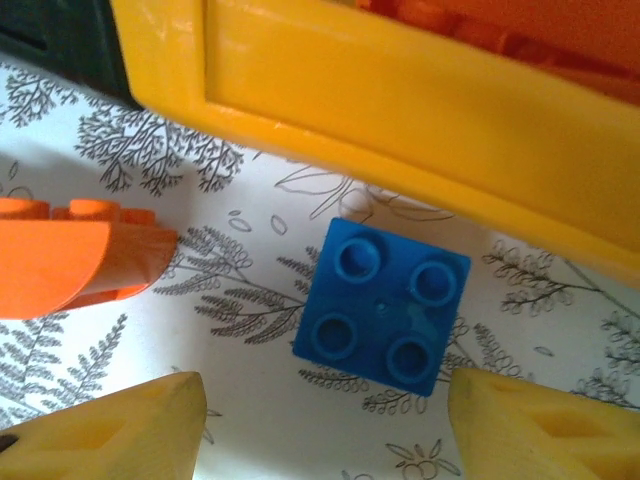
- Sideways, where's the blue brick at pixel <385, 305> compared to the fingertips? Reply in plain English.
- 1.2 cm to the right, more or less.
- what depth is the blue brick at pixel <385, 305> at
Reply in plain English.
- I'd estimate 8.4 cm.
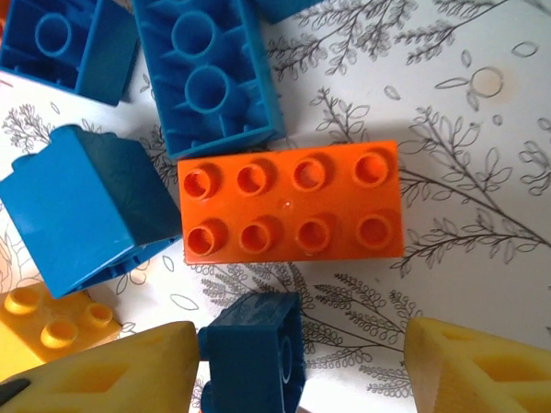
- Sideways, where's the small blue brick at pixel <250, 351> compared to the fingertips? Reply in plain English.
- 1.3 cm to the left, more or less.
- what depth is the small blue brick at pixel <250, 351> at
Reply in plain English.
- I'd estimate 9.1 cm.
